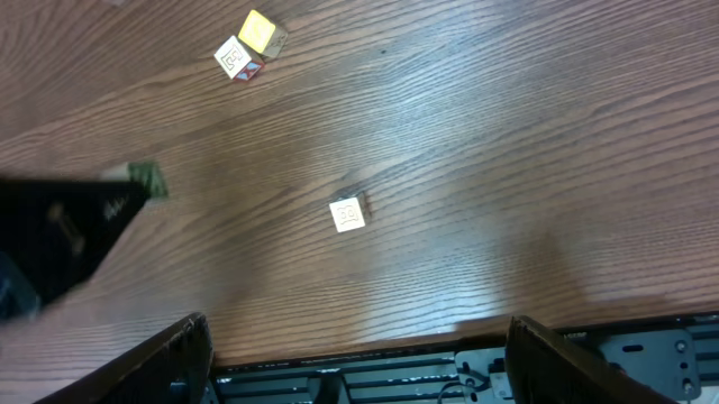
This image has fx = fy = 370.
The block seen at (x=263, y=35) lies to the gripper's left.
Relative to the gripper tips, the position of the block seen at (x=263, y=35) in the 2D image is higher.
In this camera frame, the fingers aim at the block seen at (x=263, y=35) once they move up.
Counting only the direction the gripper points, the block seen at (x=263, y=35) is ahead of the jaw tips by 0.303 metres.
